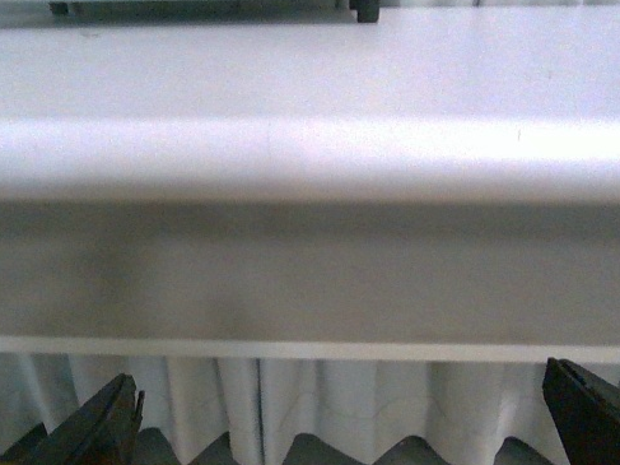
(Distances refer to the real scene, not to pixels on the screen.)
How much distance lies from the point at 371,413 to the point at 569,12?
2.060 feet

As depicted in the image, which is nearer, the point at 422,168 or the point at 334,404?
the point at 422,168

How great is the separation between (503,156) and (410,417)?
75.9 centimetres

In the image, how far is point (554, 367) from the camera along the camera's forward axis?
104mm

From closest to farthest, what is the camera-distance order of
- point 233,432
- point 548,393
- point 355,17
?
point 548,393, point 355,17, point 233,432

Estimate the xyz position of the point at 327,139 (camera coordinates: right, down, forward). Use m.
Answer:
(0.006, -0.034, 0.192)

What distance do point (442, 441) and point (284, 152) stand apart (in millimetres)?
835

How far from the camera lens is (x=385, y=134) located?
19.3 cm

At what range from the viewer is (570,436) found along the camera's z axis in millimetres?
94

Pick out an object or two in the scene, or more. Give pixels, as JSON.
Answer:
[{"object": "white table", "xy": [280, 93]}]

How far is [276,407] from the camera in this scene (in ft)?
2.737

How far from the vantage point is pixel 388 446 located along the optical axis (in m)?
0.891

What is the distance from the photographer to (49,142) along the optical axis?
0.618 feet

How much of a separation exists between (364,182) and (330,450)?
803mm

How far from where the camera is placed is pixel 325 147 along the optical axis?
192 mm

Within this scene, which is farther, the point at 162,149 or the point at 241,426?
the point at 241,426

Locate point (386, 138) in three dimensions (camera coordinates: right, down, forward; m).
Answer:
(0.028, -0.035, 0.193)

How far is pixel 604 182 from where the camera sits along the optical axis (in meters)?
0.195
